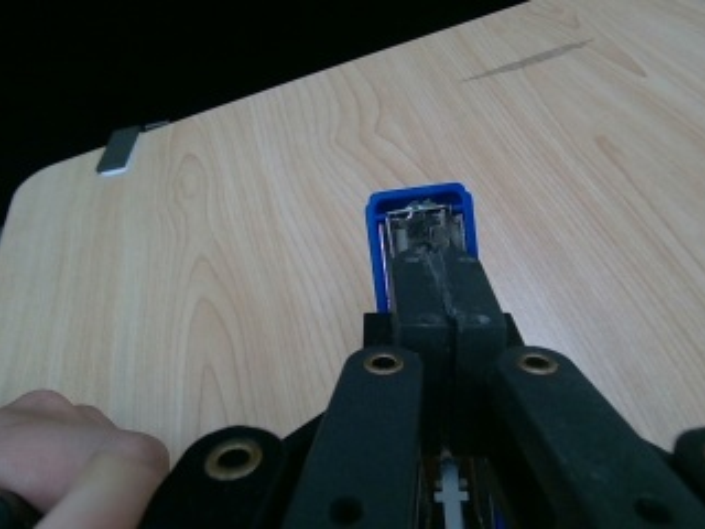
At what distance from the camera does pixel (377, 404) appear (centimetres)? Roughly 6.3 cm.
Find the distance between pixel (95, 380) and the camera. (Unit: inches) I'd estimate 9.0 in.
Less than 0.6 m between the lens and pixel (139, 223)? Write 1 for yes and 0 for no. 1
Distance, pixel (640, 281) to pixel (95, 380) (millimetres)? It comes to 245 mm.
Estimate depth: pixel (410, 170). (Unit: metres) I'd say 0.265 m.
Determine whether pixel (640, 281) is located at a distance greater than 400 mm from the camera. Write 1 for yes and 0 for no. 0
